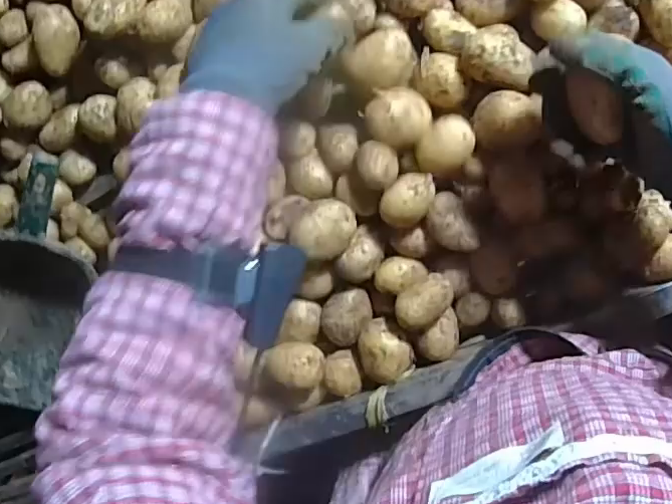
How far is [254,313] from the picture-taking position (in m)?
0.399

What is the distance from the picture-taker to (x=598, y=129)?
385 millimetres

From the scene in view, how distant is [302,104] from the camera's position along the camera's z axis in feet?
1.677

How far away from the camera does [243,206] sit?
363 millimetres

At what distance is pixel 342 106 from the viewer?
0.561 meters

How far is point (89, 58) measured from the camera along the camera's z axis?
0.591 m

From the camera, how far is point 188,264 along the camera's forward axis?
358 mm
